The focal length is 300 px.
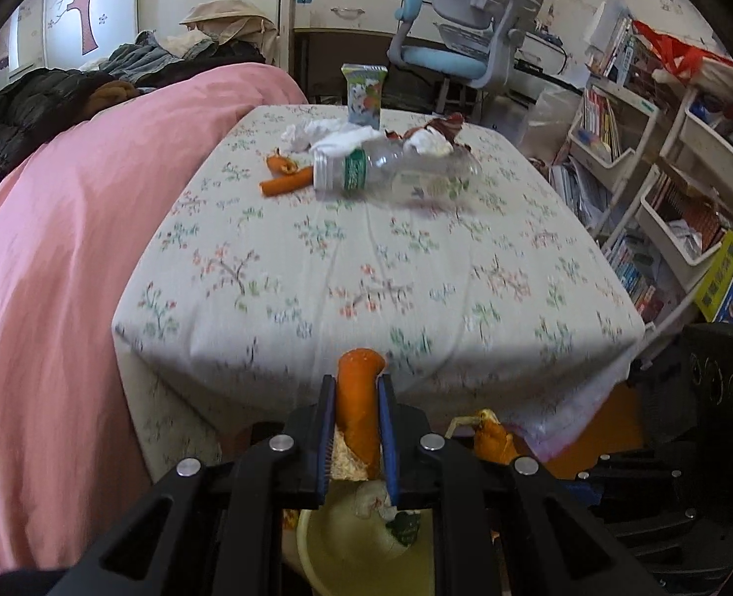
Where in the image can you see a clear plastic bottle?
[392, 170]

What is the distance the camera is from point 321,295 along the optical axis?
0.646 feet

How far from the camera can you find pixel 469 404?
0.824ft

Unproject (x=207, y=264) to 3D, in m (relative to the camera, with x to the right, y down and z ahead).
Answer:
(-0.117, -0.025, 0.201)

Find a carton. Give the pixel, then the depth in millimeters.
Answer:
[363, 96], 236 millimeters

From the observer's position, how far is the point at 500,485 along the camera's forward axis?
6.4 centimetres

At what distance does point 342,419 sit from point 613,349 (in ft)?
0.88

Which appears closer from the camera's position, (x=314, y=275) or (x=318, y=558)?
(x=314, y=275)

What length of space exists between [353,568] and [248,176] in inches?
23.04

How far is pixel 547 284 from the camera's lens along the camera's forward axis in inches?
9.30

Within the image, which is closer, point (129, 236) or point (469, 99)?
point (129, 236)

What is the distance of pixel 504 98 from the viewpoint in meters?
0.98

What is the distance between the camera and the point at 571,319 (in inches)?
8.36

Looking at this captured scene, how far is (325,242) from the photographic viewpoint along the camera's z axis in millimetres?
233

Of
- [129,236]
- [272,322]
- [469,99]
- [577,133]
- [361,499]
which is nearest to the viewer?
[272,322]

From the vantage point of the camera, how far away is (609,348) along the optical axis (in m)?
0.21

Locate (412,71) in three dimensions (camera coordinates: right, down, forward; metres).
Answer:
(0.262, -1.248, 1.315)

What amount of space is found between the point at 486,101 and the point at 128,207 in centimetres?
138.1

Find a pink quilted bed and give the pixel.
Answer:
(52, 276)

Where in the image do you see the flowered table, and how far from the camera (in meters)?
[357, 276], 0.214 meters

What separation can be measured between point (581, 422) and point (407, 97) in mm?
1588
